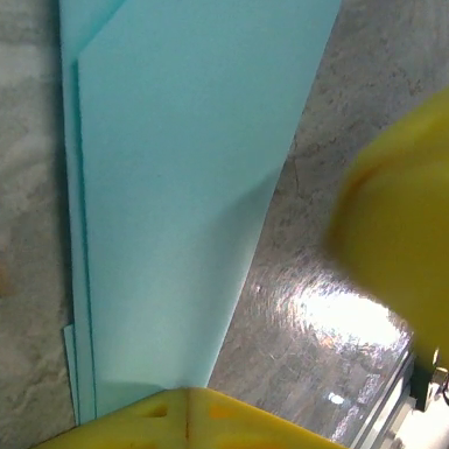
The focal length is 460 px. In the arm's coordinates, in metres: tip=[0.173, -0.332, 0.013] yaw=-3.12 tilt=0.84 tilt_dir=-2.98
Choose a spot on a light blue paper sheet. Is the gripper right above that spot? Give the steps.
Light blue paper sheet: at (190, 61)
Where the gripper would land: (175, 410)
Error right in the image ≈ -0.001 m
Error up in the image ≈ 0.067 m
Image right, in the arm's axes = (cos(yaw), sin(yaw)) = (cos(-3.12), sin(-3.12)) = (-1.000, -0.022)
Image up, in the arm's axes = (-sin(yaw), cos(yaw)) = (0.022, -1.000)
Move = error right · image right + error up · image up = -0.001 · (-1.000, -0.022) + 0.067 · (0.022, -1.000) = (0.002, -0.067) m
New position = tip + move = (0.173, -0.332) + (0.002, -0.067) = (0.175, -0.399) m
Distance to move = √(0.002² + (-0.067)²) = 0.067 m
Lined up (within 0.02 m)? 0.067 ≥ 0.02, so no
